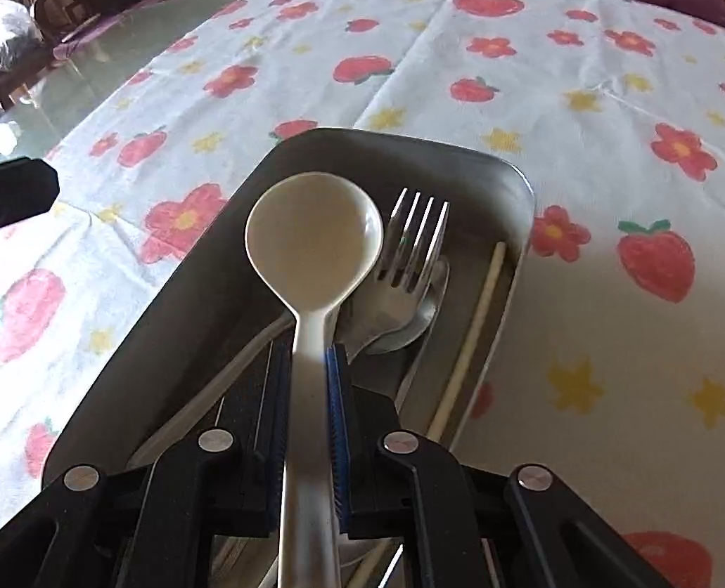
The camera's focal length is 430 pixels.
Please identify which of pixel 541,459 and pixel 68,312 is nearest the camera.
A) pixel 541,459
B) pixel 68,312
A
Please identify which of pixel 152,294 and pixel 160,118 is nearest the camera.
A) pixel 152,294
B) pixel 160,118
A
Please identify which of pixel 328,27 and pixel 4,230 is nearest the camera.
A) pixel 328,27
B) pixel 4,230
B
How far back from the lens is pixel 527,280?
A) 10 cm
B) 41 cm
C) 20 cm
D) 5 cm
C
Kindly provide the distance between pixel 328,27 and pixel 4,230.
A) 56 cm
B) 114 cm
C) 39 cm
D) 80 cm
C
